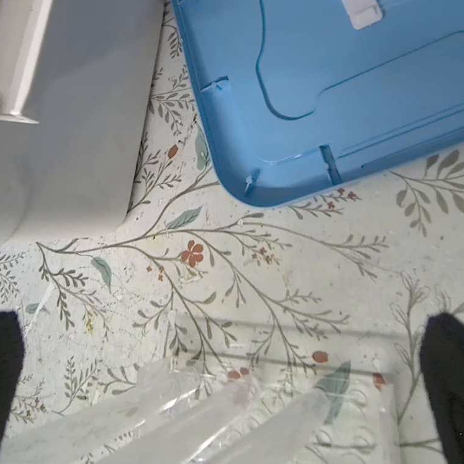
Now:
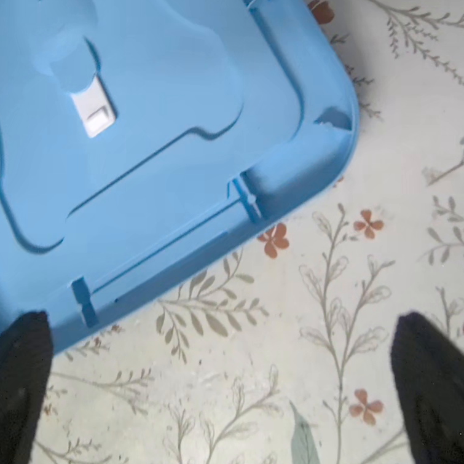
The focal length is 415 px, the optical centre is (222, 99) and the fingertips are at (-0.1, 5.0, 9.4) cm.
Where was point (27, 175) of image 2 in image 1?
[285, 56]
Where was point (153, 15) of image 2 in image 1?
out of view
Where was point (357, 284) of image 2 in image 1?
out of view
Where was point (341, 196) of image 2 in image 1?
out of view
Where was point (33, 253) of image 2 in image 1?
[282, 120]
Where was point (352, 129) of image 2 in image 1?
out of view
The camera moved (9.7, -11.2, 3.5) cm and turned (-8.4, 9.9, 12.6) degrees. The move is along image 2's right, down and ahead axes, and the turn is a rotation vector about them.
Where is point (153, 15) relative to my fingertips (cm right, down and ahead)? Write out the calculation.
In image 1: out of view, so can't triangulate
Depth ~ 22.7 cm
Right of the camera ~ -3.7 cm
Down from the camera ~ -4.3 cm
From the fingertips = (right, down, depth) - fingertips = (-3.7, -4.3, 22.7) - (-0.1, 5.0, 9.4) = (-3.6, -9.3, 13.3) cm
If I closed now, would that point be between the fingertips? no
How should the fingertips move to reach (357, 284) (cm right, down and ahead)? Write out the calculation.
In image 1: out of view, so can't triangulate
Depth ~ 19.2 cm
Right of the camera ~ 6.3 cm
Down from the camera ~ 8.0 cm
From the fingertips = (right, down, depth) - fingertips = (6.3, 8.0, 19.2) - (-0.1, 5.0, 9.4) = (6.4, 3.0, 9.8) cm
If I closed now, would that point be between the fingertips? no
